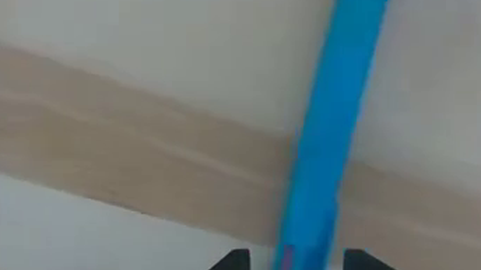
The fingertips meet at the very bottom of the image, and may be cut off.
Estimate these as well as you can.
The blue pen: nearer than 9 cm to the end effector's fingertips? Yes or no?
Yes
